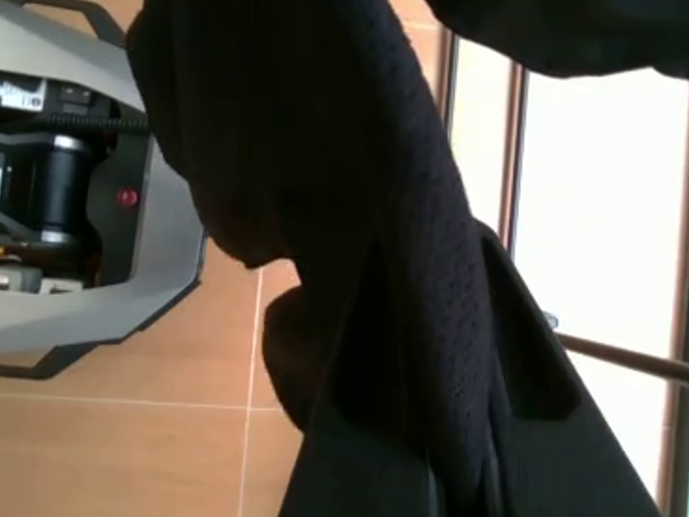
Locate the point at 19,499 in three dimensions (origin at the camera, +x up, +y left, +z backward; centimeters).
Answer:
(-50.0, 67.3, -128.0)

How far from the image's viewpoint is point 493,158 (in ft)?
4.320

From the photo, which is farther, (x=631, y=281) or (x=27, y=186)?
(x=631, y=281)

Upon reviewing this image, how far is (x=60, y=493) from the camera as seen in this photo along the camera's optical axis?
50.69 inches

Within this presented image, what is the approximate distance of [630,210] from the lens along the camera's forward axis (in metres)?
1.344

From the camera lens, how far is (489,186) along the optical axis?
1316 millimetres

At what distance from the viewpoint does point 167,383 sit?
1.297m

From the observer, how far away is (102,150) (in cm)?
100.9

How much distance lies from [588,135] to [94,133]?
101.7 cm

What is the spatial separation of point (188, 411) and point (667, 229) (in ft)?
3.781

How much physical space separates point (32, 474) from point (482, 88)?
4.126 ft

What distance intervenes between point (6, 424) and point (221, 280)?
0.522m

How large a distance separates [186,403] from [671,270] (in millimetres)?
1134

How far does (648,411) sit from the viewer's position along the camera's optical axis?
136.0 cm

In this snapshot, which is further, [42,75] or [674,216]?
[674,216]

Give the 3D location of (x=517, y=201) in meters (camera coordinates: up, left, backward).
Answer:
(0.126, -0.383, -1.320)

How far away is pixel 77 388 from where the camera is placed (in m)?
1.273

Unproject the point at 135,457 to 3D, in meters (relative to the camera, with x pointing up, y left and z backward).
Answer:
(-0.423, 0.442, -1.298)

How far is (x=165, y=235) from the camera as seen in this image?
985 millimetres

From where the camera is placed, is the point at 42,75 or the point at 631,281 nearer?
the point at 42,75

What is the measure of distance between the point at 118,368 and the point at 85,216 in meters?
0.398
